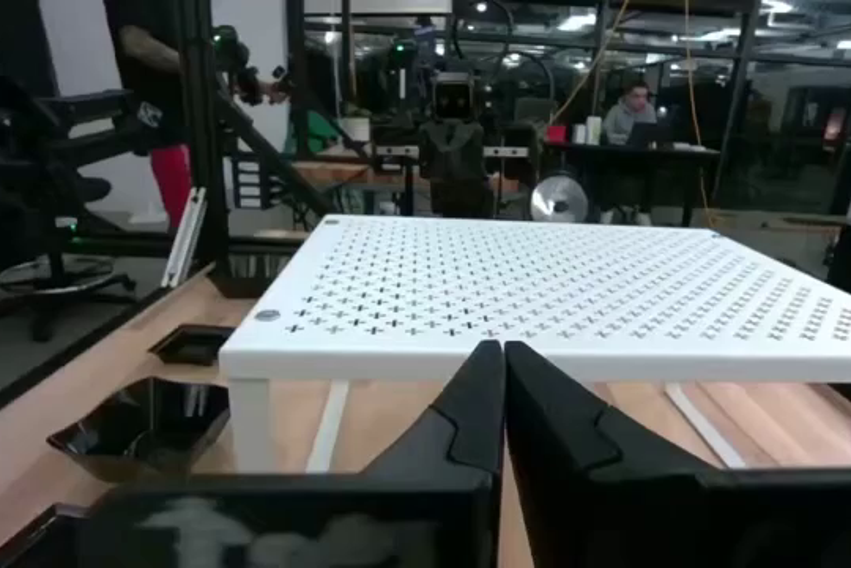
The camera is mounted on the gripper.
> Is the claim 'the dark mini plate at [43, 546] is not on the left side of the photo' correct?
no
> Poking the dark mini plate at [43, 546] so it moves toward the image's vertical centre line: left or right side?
left
